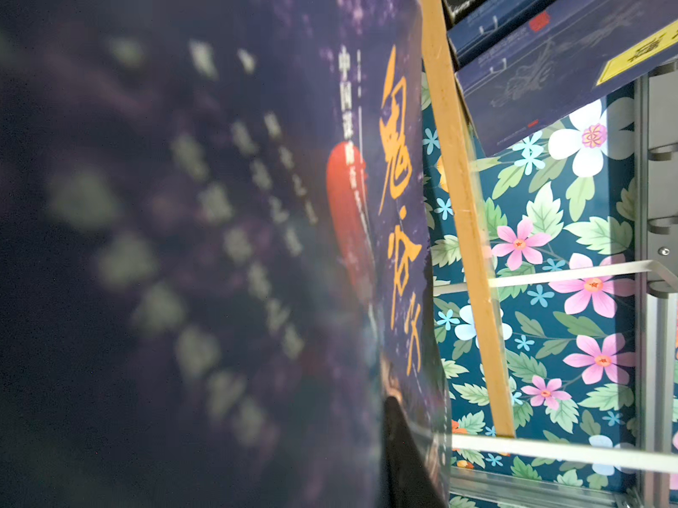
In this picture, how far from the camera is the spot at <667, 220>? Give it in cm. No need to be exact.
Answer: 29
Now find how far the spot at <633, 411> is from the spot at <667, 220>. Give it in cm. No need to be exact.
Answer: 32
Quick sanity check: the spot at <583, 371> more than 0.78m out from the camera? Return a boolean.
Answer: False
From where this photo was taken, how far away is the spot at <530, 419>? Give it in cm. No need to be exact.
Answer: 50
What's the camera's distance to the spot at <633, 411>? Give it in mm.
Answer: 420
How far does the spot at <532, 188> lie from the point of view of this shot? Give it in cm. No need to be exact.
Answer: 36
